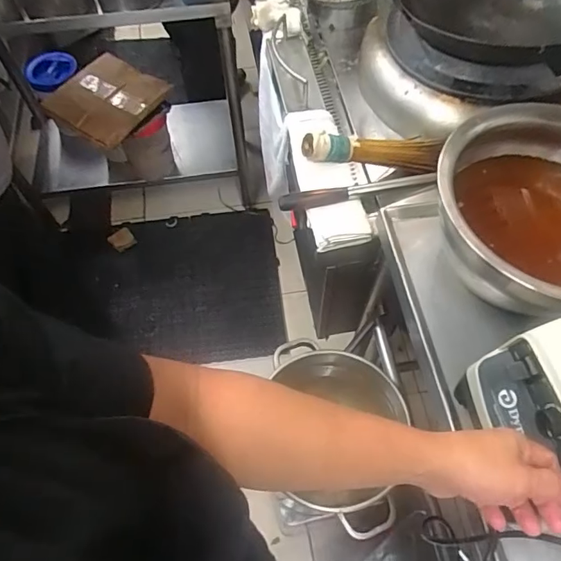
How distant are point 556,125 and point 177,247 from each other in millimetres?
1375

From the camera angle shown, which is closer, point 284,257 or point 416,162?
point 416,162

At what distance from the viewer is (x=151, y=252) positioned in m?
1.77

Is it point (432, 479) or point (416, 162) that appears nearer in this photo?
point (432, 479)

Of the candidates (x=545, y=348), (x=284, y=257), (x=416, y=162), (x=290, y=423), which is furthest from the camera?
(x=284, y=257)

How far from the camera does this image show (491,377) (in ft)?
1.70

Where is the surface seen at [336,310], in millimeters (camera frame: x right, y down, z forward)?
(129, 71, 1125)

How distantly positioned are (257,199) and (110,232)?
1.862ft

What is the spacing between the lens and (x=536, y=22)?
103.2 centimetres

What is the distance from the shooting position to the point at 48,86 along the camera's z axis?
158.3 centimetres

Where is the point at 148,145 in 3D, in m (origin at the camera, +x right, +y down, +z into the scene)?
(-0.443, -0.453, 1.618)

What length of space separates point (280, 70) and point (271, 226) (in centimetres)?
84.6

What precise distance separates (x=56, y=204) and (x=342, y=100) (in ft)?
3.77

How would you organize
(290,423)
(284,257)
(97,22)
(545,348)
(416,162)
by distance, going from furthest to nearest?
(284,257) > (97,22) > (416,162) > (545,348) > (290,423)

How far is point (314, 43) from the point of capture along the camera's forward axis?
1.20 m

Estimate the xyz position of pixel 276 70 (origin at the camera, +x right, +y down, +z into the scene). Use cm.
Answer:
(-0.8, -45.3, 104.0)

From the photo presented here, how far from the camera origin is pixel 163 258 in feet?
5.79

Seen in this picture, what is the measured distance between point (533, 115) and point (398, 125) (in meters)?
0.42

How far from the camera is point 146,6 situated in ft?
3.67

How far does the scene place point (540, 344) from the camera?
475 mm

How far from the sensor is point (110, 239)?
174.5 centimetres

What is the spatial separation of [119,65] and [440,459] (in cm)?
149.8
